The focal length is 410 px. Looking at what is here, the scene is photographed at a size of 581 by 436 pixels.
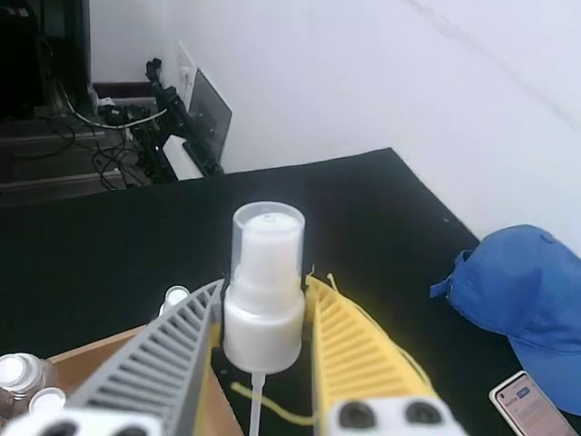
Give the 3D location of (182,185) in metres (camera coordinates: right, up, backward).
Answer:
(-0.141, 0.038, -0.599)

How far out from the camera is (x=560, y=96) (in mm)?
555

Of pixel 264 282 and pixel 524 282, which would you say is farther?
pixel 524 282

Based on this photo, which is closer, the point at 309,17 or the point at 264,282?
the point at 264,282

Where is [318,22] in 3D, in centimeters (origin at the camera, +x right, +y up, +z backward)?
(8.7, 43.4, -94.7)

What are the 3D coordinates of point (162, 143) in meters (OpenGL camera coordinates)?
(-0.525, 0.306, -1.855)

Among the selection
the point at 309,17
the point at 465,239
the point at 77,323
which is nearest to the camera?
the point at 77,323

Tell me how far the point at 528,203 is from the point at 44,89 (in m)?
1.923

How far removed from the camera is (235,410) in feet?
1.323

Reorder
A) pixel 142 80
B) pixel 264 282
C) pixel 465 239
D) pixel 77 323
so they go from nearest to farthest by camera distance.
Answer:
pixel 264 282
pixel 77 323
pixel 465 239
pixel 142 80

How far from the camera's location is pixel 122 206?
0.546 m

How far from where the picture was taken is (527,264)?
1.659 ft

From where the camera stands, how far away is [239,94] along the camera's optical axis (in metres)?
1.373

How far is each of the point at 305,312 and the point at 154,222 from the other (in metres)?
0.448

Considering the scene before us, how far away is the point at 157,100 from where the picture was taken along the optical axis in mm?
2021

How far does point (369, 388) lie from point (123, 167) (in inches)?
72.20

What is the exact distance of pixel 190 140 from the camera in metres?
1.802

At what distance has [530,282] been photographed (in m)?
0.498

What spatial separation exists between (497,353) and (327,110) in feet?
2.094

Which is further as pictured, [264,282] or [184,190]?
[184,190]

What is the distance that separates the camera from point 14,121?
178.5cm

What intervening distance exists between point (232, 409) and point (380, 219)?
0.375 meters

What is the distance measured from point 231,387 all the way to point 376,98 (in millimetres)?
635
